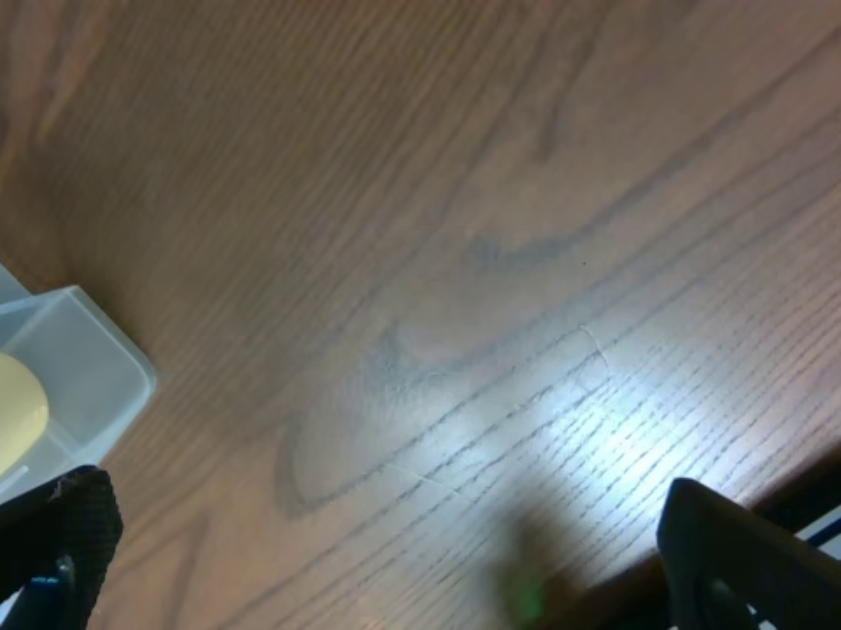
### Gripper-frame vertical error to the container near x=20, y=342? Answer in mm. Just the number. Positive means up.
-65

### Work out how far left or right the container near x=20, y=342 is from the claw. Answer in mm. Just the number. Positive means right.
-190

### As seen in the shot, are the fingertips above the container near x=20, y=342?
no

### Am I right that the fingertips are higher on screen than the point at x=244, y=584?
yes

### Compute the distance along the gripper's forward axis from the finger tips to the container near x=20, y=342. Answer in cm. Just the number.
18.9

